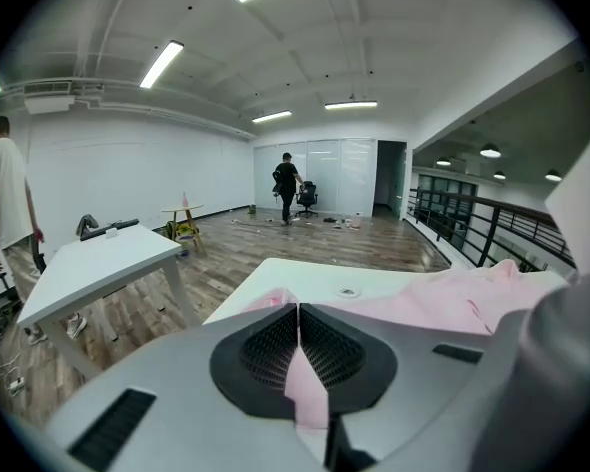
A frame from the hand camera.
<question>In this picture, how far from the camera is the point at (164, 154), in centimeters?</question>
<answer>264.9 cm</answer>
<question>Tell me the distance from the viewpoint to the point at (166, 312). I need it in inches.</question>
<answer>39.0 in</answer>
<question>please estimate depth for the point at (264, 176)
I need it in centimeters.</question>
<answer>531.8 cm</answer>
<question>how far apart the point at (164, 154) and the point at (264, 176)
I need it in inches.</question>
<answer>131.1 in</answer>
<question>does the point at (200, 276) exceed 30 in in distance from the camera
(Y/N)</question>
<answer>Y</answer>
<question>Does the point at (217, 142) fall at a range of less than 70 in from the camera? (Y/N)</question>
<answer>N</answer>
